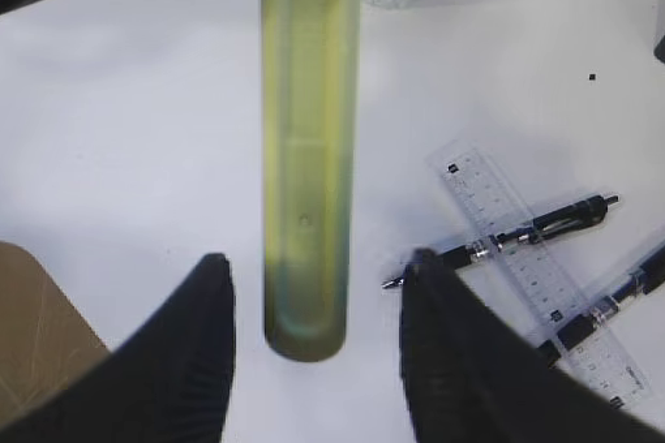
In camera coordinates, the ruler at (600, 362) has a depth of 349 millimetres.
According to the wrist camera, the ruler at (600, 362) sits relative to the claw's center line at 183 millimetres down.
The black pen at (586, 213) lies ahead of the gripper tips, along the gripper axis, by 218 millimetres.
The black pen at (586, 213) is positioned to the gripper's right.
For the fingers to line up with the ruler at (600, 362), the hand should shift 157 millimetres to the right.
